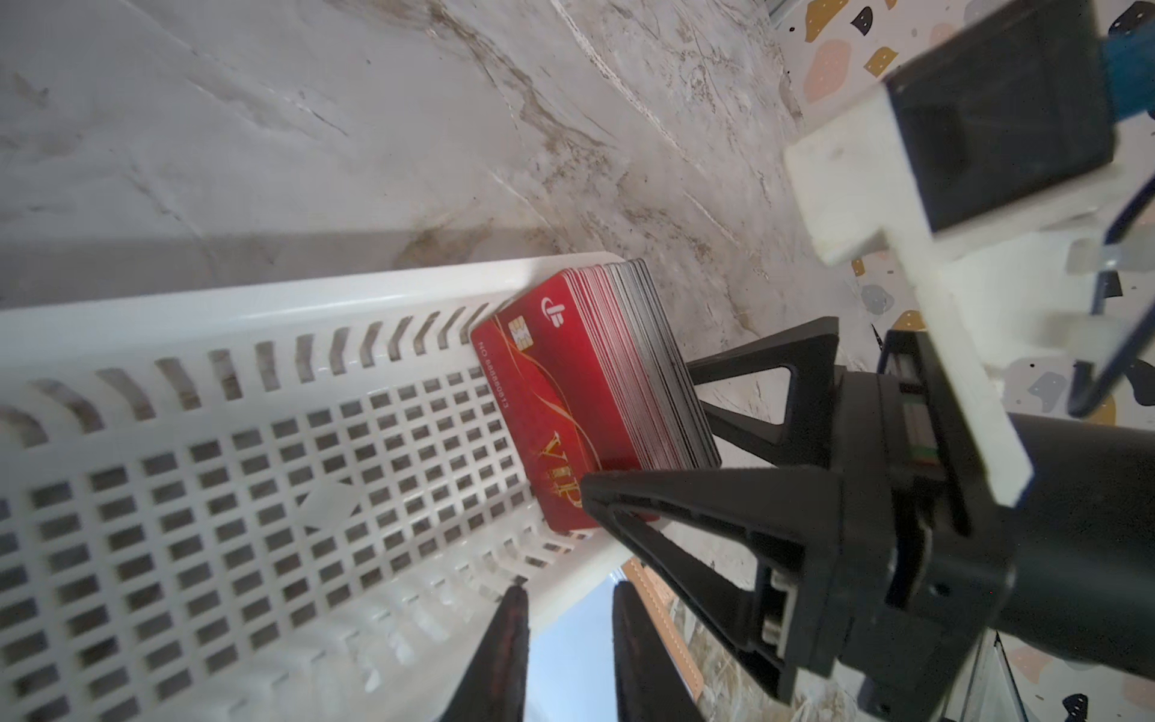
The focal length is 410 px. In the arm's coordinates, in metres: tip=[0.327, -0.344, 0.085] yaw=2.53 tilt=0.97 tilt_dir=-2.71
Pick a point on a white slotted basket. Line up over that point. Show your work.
White slotted basket: pixel (314, 299)
Spot straight below the gripper: (465, 576)
Offset right in the picture ≈ -0.062 m
Offset up in the picture ≈ 0.067 m
Picture right, in the arm's axes = (cos(yaw), sin(yaw)) = (cos(2.53), sin(2.53)) = (-0.819, 0.574)
Picture up, in the arm's axes = (-sin(yaw), cos(yaw)) = (-0.574, -0.819)
Move = offset right × picture right + offset up × picture up = -0.062 × (-0.819, 0.574) + 0.067 × (-0.574, -0.819) = (0.012, -0.090) m
New position = tip + move = (0.327, -0.344) + (0.012, -0.090) = (0.339, -0.434) m
Length of the move = √(0.012² + (-0.090)²) = 0.091 m
Lined up before the move (within 0.02 m)? 0.091 ≥ 0.02, so no
